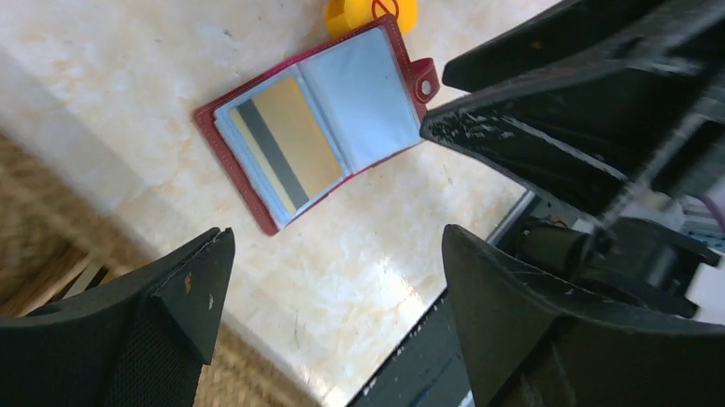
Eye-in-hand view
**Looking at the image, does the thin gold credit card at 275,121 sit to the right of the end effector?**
No.

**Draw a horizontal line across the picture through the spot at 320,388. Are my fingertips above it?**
Yes.

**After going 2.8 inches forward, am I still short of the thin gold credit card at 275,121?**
Yes.

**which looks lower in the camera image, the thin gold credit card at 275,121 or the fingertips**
The fingertips.

